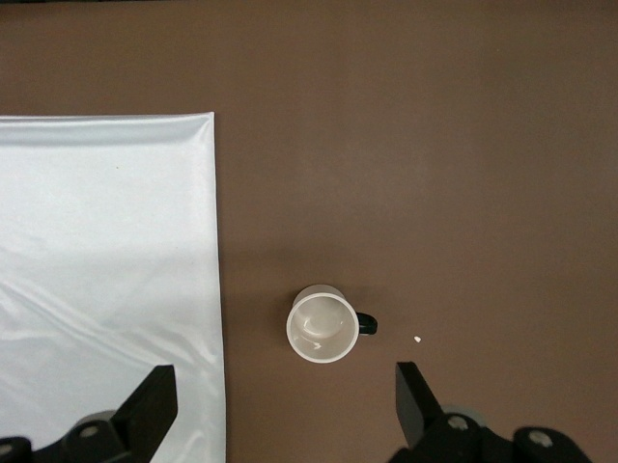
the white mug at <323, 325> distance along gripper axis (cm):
40
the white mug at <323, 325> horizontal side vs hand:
right
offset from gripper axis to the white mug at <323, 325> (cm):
3 to the right, 13 down
